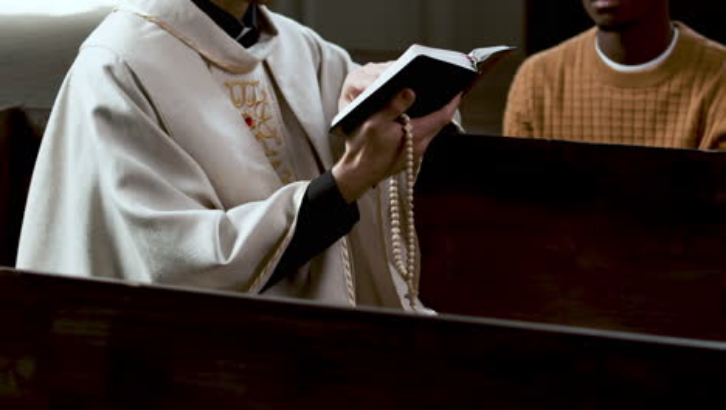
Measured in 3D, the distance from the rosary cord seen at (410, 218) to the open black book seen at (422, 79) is 0.40 meters.
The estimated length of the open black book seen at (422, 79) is 0.31 meters.
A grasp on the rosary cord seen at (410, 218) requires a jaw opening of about 0.04 meters.
